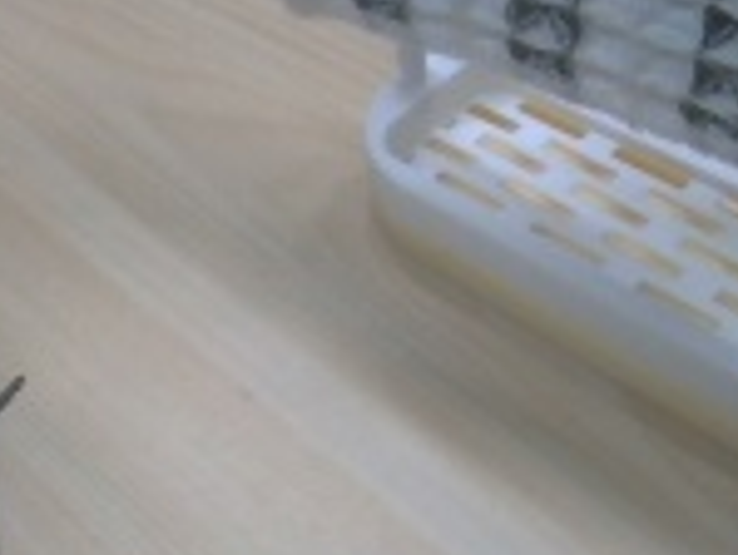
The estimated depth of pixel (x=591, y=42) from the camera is 207mm.
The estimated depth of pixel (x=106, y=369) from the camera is 275mm.
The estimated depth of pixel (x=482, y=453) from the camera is 251mm.
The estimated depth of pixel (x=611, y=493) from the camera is 242mm.
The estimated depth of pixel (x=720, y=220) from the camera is 278mm.
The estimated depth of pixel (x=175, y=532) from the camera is 242mm.
